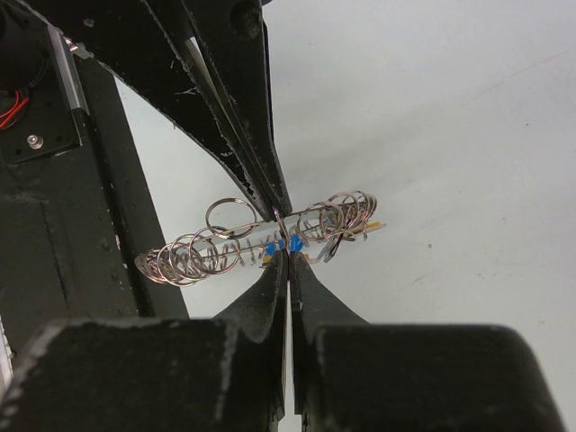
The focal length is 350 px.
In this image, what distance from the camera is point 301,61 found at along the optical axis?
0.399m

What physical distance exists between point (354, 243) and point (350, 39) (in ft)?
0.789

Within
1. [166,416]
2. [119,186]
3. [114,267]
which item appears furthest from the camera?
[119,186]

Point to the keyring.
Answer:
(213, 253)

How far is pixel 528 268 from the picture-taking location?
0.367m

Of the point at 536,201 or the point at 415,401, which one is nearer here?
the point at 415,401

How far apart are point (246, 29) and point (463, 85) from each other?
388 mm

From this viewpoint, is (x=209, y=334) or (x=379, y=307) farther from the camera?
(x=379, y=307)

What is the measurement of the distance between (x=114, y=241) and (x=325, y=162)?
0.751ft

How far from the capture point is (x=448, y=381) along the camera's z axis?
0.031 meters

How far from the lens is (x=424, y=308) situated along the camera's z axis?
0.352 m

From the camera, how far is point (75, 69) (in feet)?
1.270

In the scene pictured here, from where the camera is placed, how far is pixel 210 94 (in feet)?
0.352

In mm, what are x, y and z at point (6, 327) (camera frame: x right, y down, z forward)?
(-265, 100, 323)

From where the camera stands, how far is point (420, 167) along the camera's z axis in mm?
382

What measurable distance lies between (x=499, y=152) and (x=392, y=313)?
0.219 m

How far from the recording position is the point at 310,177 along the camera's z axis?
0.372m

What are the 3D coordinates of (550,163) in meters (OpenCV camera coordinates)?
(0.292, -0.063, 0.393)
